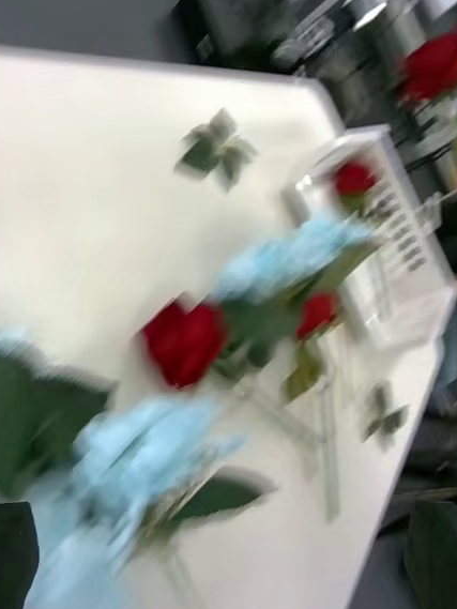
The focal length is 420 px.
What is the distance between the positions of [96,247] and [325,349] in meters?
0.399

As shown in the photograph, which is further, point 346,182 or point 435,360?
point 435,360

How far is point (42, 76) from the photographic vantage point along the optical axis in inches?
17.07

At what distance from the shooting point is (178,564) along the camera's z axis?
37.4 centimetres

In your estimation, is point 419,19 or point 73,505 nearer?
point 73,505

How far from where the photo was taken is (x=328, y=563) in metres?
0.516

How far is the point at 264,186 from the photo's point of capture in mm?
685

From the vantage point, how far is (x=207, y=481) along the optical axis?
16.41 inches

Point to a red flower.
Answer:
(441, 61)

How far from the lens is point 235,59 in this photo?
2015 millimetres

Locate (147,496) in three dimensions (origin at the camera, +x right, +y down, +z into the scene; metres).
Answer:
(-0.051, 0.120, 0.260)

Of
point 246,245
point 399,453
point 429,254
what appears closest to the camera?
point 246,245

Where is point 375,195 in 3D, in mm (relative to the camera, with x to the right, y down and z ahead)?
(307, -229, 880)

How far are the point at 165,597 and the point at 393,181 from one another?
2.649ft

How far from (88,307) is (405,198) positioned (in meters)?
0.709

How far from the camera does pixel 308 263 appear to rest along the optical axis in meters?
0.488

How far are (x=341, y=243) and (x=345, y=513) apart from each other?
0.366 metres

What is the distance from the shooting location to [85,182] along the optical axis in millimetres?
432
